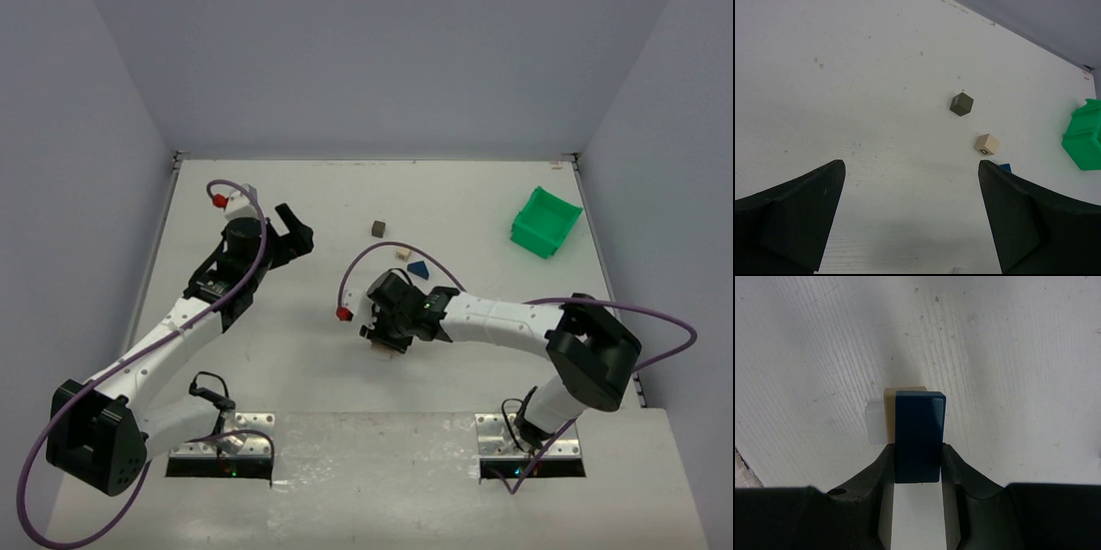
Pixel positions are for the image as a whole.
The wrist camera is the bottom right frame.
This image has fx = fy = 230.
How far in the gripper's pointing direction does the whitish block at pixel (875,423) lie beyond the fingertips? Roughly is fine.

About 0.03 metres

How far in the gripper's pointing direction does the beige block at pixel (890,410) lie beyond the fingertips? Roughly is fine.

About 0.01 metres

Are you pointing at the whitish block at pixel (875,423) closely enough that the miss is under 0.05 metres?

Yes

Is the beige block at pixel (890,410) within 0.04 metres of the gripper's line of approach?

Yes

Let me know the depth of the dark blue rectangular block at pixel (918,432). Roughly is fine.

About 0.13 metres

